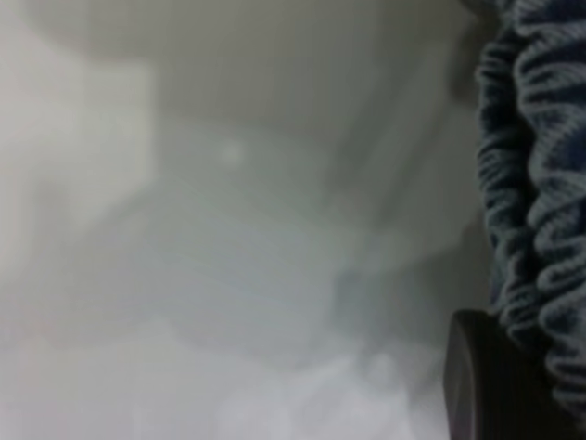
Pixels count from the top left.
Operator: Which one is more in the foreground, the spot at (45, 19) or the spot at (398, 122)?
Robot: the spot at (45, 19)
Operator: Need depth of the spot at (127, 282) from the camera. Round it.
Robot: 17 centimetres
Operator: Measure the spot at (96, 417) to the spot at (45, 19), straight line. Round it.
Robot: 11 centimetres
